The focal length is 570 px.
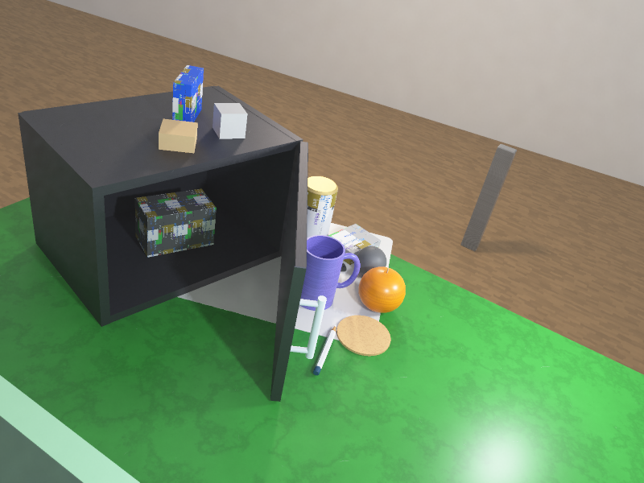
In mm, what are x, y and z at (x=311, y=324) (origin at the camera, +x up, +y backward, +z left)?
(-133, -921, 18)

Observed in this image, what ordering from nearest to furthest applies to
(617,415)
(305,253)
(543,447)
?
(305,253)
(543,447)
(617,415)

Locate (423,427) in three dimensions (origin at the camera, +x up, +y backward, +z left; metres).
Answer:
(-0.257, -0.790, -0.140)

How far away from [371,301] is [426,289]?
0.522ft

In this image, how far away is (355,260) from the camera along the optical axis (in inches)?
37.15

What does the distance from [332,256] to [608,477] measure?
509mm

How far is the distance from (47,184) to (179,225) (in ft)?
0.70

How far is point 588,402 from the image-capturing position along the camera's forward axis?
0.88 meters

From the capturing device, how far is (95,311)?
0.84 meters

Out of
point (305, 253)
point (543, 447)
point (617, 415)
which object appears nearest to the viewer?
point (305, 253)

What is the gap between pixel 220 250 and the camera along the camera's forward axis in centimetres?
101.6

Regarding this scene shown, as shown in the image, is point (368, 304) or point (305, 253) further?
point (368, 304)

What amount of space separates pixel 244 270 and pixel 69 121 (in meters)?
0.36

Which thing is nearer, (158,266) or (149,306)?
(149,306)

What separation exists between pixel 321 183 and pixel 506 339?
0.43m

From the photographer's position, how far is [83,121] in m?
0.85

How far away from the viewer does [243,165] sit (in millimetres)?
1049

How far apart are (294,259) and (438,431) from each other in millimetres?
332

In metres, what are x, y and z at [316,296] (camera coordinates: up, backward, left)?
(-0.090, -0.932, 0.009)

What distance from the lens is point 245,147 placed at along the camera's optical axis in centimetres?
87.0

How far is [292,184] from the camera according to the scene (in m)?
0.97

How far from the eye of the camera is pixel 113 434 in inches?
27.57
